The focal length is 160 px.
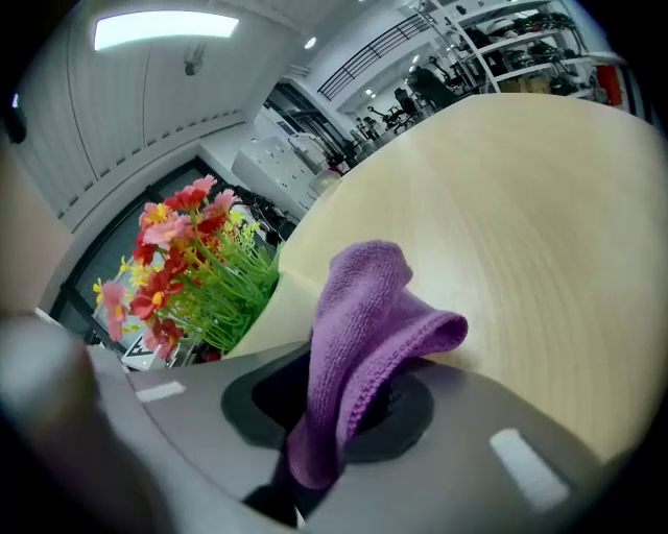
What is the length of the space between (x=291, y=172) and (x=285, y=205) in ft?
1.87

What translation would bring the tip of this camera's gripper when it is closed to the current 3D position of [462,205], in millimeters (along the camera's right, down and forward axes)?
(164, -124, 43)

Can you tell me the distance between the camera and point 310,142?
2917 mm

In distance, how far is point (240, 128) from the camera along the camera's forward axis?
2228 mm

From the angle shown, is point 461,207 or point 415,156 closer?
point 461,207

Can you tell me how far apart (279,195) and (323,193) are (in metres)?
1.67

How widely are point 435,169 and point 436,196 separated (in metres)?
0.10

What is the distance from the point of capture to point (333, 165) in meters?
3.65

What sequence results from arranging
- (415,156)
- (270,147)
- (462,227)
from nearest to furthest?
(462,227) < (415,156) < (270,147)

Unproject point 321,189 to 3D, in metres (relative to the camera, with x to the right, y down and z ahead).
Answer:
(-0.043, -0.370, 0.723)

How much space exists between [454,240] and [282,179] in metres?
2.40

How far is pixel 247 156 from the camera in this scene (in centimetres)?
173.7

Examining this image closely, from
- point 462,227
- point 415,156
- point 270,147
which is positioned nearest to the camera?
point 462,227

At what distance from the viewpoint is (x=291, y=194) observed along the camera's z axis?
6.850ft

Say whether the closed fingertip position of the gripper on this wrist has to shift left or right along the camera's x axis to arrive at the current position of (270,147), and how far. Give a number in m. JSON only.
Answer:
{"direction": "left", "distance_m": 0.933}

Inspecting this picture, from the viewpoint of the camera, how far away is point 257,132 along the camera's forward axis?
248.2 centimetres

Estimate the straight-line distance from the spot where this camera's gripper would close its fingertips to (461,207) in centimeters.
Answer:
20.8

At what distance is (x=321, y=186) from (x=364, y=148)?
7143 millimetres

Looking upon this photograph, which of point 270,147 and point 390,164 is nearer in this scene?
point 390,164

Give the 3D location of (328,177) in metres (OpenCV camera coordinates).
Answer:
(-0.013, -0.425, 0.708)

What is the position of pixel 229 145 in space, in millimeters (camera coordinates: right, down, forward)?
(-1721, -2033, 2015)

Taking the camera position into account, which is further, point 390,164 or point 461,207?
point 390,164

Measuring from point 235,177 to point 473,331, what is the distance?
9.484 ft

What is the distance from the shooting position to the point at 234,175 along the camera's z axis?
2.02m

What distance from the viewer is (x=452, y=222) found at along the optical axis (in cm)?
15.0

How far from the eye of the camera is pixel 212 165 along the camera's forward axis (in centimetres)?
194.7
